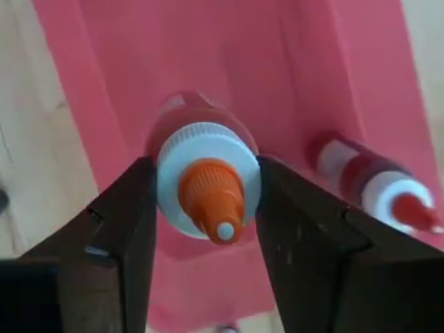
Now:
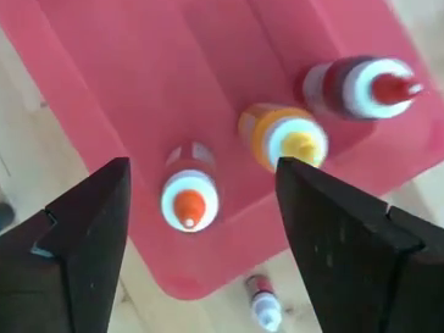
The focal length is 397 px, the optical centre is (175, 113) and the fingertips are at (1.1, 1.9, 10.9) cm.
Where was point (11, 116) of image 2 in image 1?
[26, 109]
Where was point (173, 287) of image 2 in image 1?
[156, 318]
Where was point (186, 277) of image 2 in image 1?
[169, 310]
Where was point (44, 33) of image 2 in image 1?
[78, 35]
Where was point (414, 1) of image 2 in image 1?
[441, 97]
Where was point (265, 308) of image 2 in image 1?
out of view
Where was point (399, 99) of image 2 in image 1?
[417, 225]
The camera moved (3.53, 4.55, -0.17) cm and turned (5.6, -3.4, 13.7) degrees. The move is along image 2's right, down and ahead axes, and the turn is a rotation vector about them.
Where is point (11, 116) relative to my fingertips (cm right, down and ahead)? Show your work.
Same point in image 1: (26, 109)
Lens distortion: small
Corrected for the turn = (26, 109) rotated by (-5.6, 3.4, -13.7) degrees = (59, 180)
Disparity in y = 180 - 116 = 64 px
Pixels from centre = 180 - 113 = 67 px
Depth = (focal length * move down - pixels from centre * move ahead) / disparity = (397 * 4.55 - 67 * (-0.17)) / 64 = (1806.35 - (-11.39)) / 64 = 1817.74 / 64 = 28.4 cm
Right of the camera = (x - centre x) * depth / focal length = (11 - 175) * 28.4 / 397 = -11.7 cm
Down from the camera = (y - centre y) * depth / focal length = (116 - 113) * 28.4 / 397 = 0.2 cm
From the fingertips = (right, down, depth) - fingertips = (-11.7, 0.2, 28.4) - (1.1, 1.9, 10.9) = (-12.8, -1.7, 17.5) cm
Would closing now pinch that exact spot? no
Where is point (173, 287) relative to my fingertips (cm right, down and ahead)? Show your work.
Same point in image 1: (156, 318)
Lens distortion: small
Corrected for the turn = (156, 318) rotated by (-5.6, 3.4, -13.7) degrees = (236, 366)
Disparity in y = 366 - 287 = 79 px
Pixels from centre = 366 - 113 = 253 px
Depth = (focal length * move down - pixels from centre * move ahead) / disparity = (397 * 4.55 - 253 * (-0.17)) / 79 = (1806.35 - (-43.01)) / 79 = 1849.36 / 79 = 23.4 cm
Right of the camera = (x - centre x) * depth / focal length = (173 - 175) * 23.4 / 397 = -0.1 cm
Down from the camera = (y - centre y) * depth / focal length = (287 - 113) * 23.4 / 397 = 10.3 cm
From the fingertips = (right, down, depth) - fingertips = (-0.1, 10.3, 23.4) - (1.1, 1.9, 10.9) = (-1.2, 8.4, 12.5) cm
Would closing now pinch that exact spot? no
